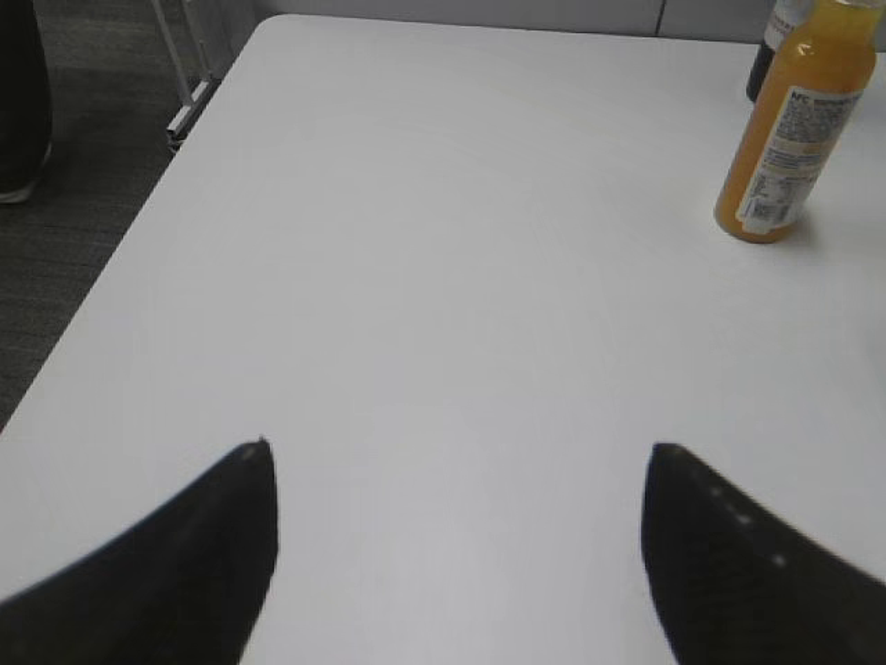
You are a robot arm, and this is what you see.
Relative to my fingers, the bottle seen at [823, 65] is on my right.
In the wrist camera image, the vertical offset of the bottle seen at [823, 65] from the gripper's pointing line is 7 centimeters up.
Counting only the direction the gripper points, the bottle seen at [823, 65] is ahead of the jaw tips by 31 centimeters.
